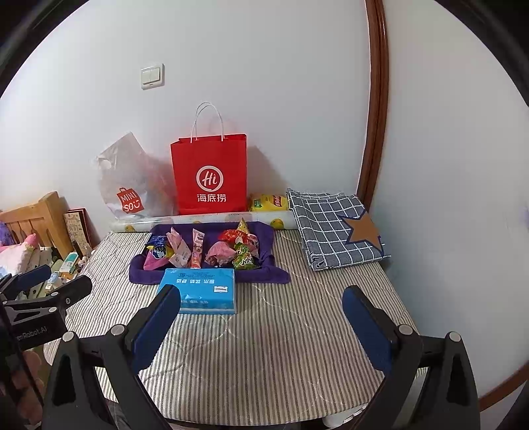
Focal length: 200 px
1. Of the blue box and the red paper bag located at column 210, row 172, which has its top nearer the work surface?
the blue box
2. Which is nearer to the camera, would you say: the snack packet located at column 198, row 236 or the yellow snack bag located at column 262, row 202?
the snack packet
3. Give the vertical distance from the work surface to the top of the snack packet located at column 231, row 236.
7.6 centimeters
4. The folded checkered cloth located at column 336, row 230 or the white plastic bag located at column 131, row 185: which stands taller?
the white plastic bag
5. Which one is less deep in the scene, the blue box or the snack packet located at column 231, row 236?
the blue box
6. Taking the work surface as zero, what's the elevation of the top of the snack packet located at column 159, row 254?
8.6 centimeters
